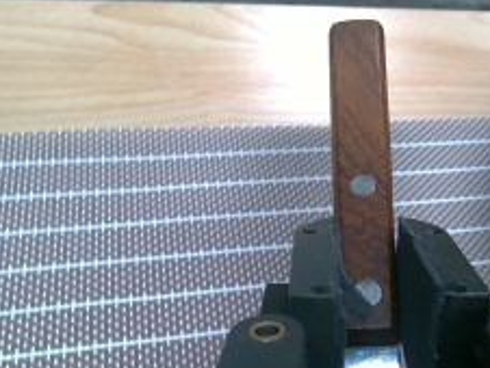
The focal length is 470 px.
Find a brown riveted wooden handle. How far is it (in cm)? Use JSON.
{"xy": [360, 150], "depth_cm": 10.4}
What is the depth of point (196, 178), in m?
0.157
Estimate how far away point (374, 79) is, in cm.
11.6
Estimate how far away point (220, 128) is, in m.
0.168
